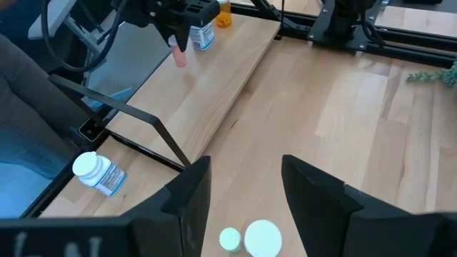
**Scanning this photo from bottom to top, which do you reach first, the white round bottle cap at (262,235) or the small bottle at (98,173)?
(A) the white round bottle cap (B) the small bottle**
A

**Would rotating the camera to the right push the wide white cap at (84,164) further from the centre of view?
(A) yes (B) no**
A

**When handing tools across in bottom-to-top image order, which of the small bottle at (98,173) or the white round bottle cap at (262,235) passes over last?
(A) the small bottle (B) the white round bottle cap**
A

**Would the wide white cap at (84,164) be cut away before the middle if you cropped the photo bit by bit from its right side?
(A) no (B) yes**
A

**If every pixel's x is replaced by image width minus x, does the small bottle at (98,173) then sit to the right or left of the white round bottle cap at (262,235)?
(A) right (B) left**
A

